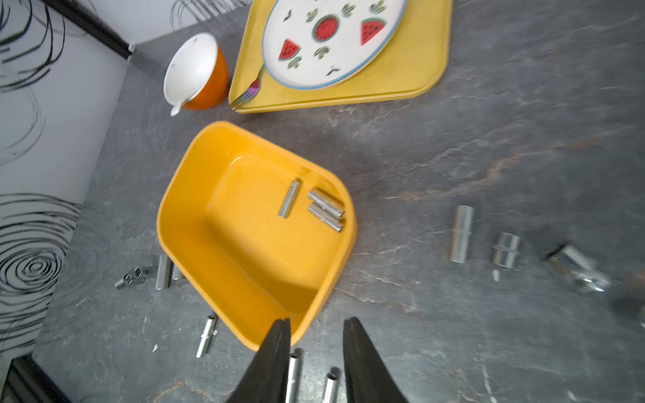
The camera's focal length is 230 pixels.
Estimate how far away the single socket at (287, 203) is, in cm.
27.0
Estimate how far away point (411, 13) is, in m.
0.27
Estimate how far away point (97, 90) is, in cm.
56.3
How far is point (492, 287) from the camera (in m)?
0.19
